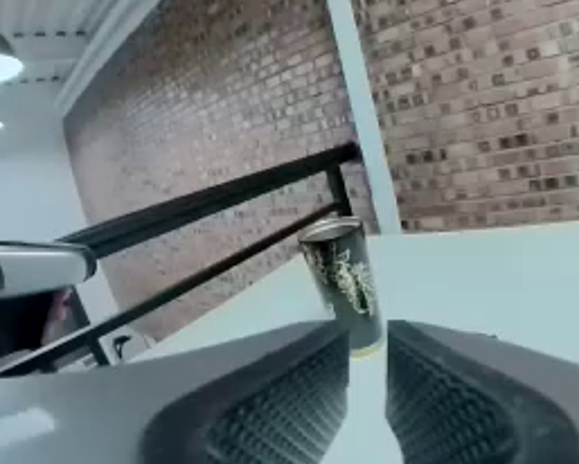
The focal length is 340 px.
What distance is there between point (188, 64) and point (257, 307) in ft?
6.836

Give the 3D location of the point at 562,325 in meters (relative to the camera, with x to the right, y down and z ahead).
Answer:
(0.318, 0.131, 0.330)

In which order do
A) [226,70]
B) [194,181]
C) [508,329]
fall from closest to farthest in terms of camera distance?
[508,329] → [226,70] → [194,181]

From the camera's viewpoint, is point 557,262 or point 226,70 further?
point 226,70

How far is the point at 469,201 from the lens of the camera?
4.110 feet

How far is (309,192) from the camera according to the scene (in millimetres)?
1814

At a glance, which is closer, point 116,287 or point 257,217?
point 257,217

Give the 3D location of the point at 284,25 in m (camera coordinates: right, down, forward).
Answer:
(-0.063, -1.034, 1.533)

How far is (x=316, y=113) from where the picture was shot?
1.601 metres

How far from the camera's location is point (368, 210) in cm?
161.0

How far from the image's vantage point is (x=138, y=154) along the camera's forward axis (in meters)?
3.150

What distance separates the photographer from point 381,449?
30.3 centimetres

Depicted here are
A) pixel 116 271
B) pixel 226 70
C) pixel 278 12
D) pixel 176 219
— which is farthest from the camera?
pixel 116 271

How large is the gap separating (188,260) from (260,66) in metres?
1.835

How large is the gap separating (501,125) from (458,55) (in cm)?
32.2

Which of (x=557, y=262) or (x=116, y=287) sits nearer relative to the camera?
(x=557, y=262)

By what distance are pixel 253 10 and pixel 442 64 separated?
1.129 m

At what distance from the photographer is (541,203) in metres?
1.051

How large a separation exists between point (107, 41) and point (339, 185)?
10.059 feet

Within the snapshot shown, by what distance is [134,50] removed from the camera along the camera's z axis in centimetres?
269.2

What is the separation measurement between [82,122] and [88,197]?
111.7 centimetres

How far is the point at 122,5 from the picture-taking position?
92.50 inches

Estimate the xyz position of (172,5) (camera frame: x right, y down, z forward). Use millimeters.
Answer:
(-934, -1575, 2132)
